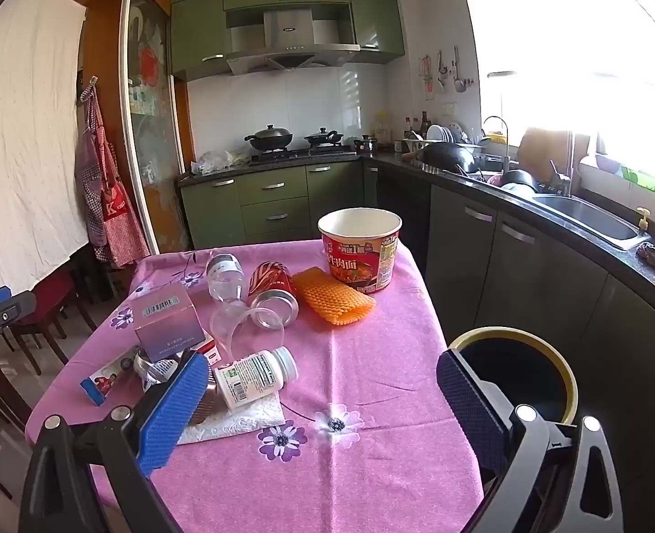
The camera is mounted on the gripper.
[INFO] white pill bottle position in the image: (x=255, y=378)
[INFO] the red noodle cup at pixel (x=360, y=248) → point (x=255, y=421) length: 0.264 m.
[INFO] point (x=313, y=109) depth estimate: 2.054 m.
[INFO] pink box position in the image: (x=165, y=323)
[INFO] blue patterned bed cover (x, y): Not found.
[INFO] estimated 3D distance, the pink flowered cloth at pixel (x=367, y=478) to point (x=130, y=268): 1.594 m.
